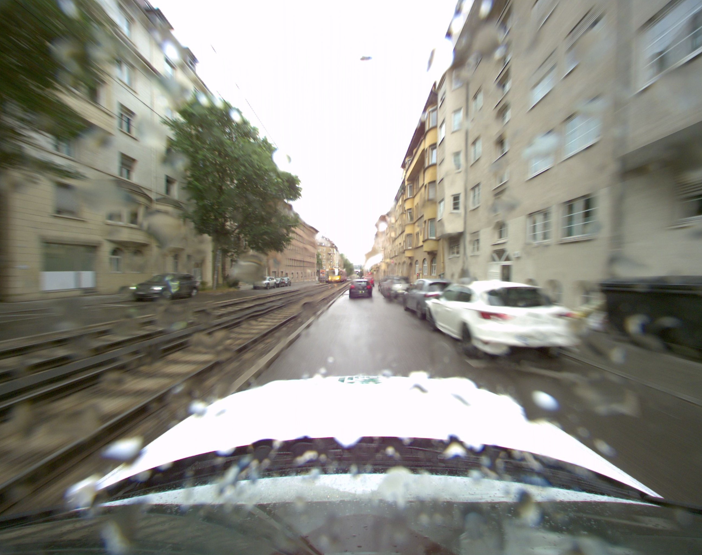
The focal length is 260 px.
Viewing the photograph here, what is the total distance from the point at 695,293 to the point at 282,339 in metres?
7.68

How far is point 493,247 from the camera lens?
13112 millimetres

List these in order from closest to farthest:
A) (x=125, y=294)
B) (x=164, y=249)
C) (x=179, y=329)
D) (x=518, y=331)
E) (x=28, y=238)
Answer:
(x=518, y=331) < (x=179, y=329) < (x=28, y=238) < (x=125, y=294) < (x=164, y=249)

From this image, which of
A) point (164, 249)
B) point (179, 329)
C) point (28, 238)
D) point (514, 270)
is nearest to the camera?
point (179, 329)

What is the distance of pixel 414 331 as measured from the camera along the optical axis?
7.35 m

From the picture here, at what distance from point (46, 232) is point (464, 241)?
23.1 meters

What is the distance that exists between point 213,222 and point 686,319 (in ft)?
78.6

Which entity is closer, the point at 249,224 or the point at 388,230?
the point at 249,224

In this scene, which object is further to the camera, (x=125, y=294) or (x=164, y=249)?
(x=164, y=249)

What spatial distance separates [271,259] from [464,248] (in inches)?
1698

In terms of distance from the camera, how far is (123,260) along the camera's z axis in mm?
18565

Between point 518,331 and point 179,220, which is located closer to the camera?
point 518,331

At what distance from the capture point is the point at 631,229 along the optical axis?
6.34 m

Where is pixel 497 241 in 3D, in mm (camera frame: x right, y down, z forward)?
(7420, -1819, 13175)

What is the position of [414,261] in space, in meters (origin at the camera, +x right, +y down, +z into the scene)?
(7.92, -1.92, 32.31)

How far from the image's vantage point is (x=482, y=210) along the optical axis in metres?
14.4

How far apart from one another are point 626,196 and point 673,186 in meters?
0.96

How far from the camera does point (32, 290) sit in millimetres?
13436

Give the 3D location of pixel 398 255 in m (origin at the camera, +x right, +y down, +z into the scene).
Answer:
(8.27, -3.81, 45.29)

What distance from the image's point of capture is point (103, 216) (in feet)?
55.4

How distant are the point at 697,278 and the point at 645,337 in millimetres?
1405

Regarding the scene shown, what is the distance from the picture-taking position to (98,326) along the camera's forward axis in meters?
7.88

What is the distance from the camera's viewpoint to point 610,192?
6.92 m
